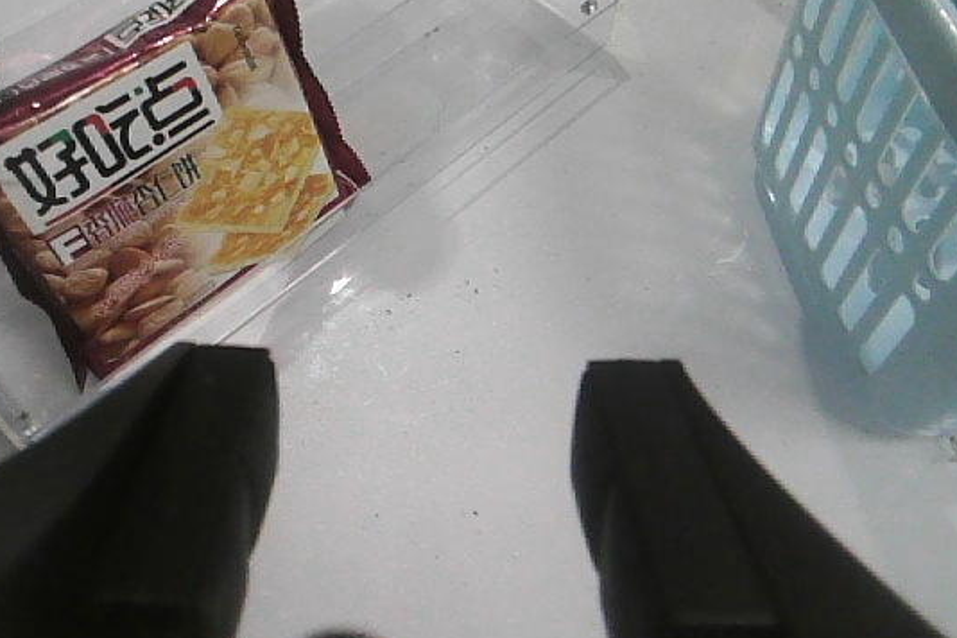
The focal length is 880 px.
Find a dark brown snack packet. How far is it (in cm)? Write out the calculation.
Location: (138, 172)
Endpoints: (6, 263), (301, 53)
Size in pixels = √((301 - 6)² + (263 - 53)²) = 362 px
Actual size ≈ 13.4 cm
Distance = focal length × actual size / size in pixels = 880 × 13.4 / 362 = 32.6 cm
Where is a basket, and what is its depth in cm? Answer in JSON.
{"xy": [884, 133], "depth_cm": 30.5}
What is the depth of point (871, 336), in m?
0.338
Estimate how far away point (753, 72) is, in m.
0.478
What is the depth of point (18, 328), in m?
0.386
